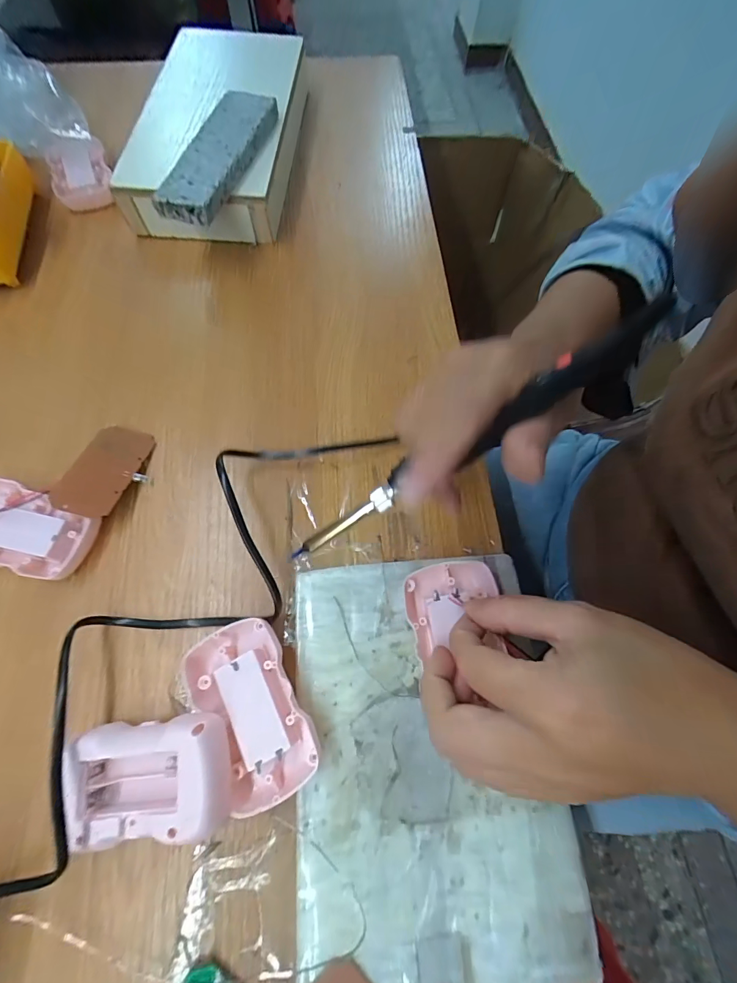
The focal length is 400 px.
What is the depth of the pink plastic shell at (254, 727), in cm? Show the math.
Edge pixels: (217, 630), (282, 803)
True span ≈ 10.1 cm
Span in the image = √((282 - 217)² + (803 - 630)²) = 185 px
Distance from the camera = focal length × true span / span in the image = 400 × 10.1 / 185 = 21.8 cm
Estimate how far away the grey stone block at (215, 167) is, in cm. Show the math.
Edge pixels: (262, 95), (174, 220)
True span ≈ 12.8 cm
Span in the image = √((262 - 174)² + (220 - 95)²) = 153 px
Distance from the camera = focal length × true span / span in the image = 400 × 12.8 / 153 = 33.5 cm
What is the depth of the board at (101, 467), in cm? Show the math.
Edge pixels: (135, 430), (71, 513)
True span ≈ 7.2 cm
Span in the image = √((135 - 71)² + (513 - 430)²) = 105 px
Distance from the camera = focal length × true span / span in the image = 400 × 7.2 / 105 = 27.4 cm
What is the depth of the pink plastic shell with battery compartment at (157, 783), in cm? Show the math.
Edge pixels: (63, 783), (231, 783)
True span ≈ 8.5 cm
Span in the image = 231 - 63 = 168 px
Distance from the camera = focal length × true span / span in the image = 400 × 8.5 / 168 = 20.2 cm
